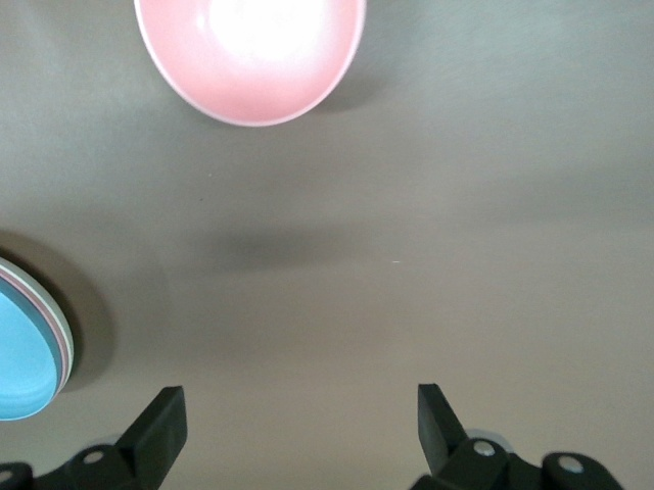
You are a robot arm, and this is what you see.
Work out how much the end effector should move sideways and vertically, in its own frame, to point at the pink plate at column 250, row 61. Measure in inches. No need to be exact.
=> left 2 inches / up 7 inches
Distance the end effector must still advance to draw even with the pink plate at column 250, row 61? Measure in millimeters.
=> roughly 141 millimeters
